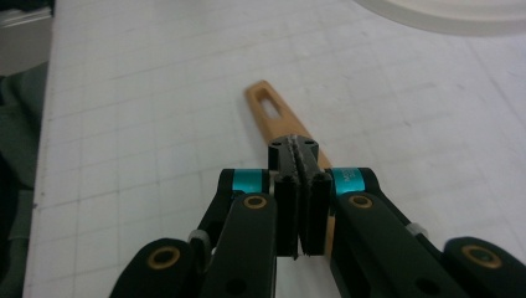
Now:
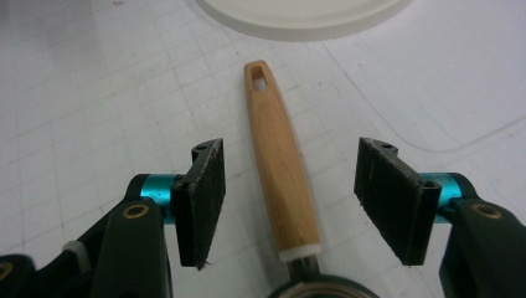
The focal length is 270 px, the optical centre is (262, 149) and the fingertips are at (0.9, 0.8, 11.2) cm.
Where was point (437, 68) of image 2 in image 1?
out of view
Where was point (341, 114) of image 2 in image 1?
[484, 128]
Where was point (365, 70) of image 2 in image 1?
[517, 81]
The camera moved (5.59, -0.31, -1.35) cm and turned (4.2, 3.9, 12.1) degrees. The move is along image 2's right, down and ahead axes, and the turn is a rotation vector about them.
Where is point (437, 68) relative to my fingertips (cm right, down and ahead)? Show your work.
Same point in image 1: out of view, so can't triangulate
Estimated depth: about 16.9 cm
Right of the camera = (x - centre x) * depth / focal length = (437 - 262) * 16.9 / 270 = 11.0 cm
Down from the camera = (y - centre y) * depth / focal length = (68 - 149) * 16.9 / 270 = -5.1 cm
Offset = (right, down, depth) - fingertips = (11.0, -5.1, 16.9) - (0.9, 0.8, 11.2) = (10.1, -5.9, 5.7) cm
Between the fingers? no
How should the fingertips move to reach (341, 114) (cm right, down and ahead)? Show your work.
Same point in image 1: (484, 128)
Lens distortion: small
With the camera's turn undone = (484, 128) rotated by (-4.2, -3.9, -12.1) degrees = (447, 107)
Parallax in x = 447 - 341 = 106 px
Pixels from centre = 447 - 262 = 185 px
Depth = (focal length * move right - pixels from centre * move ahead) / parallax = (270 * 5.59 - 185 * (-1.35)) / 106 = (1509.3 - (-249.75)) / 106 = 1759.05 / 106 = 16.6 cm
Right of the camera = (x - centre x) * depth / focal length = (341 - 262) * 16.6 / 270 = 4.9 cm
Down from the camera = (y - centre y) * depth / focal length = (114 - 149) * 16.6 / 270 = -2.2 cm
Offset = (right, down, depth) - fingertips = (4.9, -2.2, 16.6) - (0.9, 0.8, 11.2) = (4.0, -3.0, 5.4) cm
Between the fingers? no
